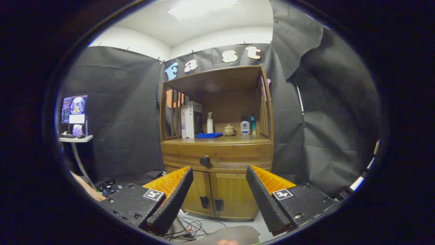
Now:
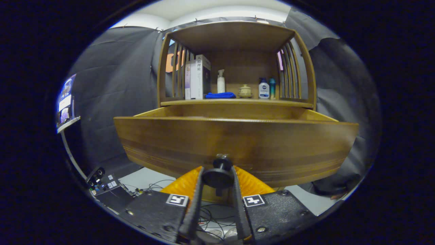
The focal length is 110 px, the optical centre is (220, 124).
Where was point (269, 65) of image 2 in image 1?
[250, 102]
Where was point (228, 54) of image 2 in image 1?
[215, 97]
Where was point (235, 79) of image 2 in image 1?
[222, 118]
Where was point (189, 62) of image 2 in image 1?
[184, 107]
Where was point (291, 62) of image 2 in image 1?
[263, 100]
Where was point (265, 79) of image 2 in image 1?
[246, 118]
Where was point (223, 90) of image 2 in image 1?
[211, 130]
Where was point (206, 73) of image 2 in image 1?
[197, 116]
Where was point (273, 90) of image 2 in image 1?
[254, 126]
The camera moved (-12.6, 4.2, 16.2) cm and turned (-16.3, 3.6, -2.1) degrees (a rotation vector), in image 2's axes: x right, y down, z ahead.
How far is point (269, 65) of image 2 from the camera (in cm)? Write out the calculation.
In image 1: (250, 102)
Lens distortion: too large to triangulate
Depth ≈ 54.3 cm
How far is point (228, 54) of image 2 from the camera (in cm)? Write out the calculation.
In image 1: (215, 97)
Lens distortion: too large to triangulate
Depth ≈ 57.2 cm
